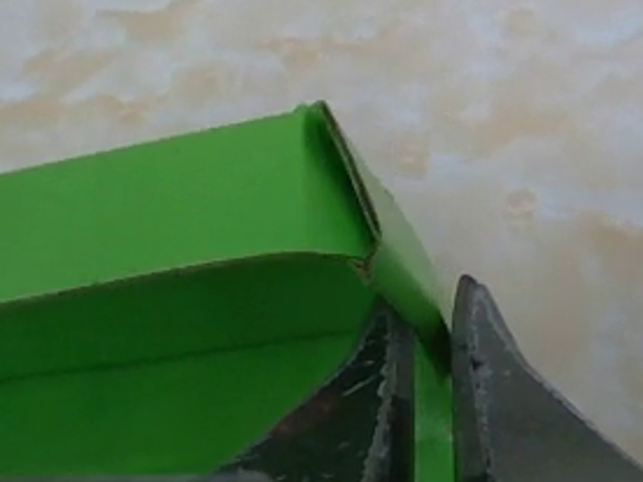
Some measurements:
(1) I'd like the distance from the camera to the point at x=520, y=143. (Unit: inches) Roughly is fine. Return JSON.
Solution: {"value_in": 9}
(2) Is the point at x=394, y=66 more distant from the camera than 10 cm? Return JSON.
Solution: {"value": true}
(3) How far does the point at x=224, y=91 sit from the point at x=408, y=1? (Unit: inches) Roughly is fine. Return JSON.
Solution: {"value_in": 2}
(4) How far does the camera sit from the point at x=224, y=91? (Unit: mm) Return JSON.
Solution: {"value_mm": 243}
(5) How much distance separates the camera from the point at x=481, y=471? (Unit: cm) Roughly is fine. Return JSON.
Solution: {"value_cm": 8}
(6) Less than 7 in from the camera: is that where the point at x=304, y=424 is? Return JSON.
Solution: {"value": true}
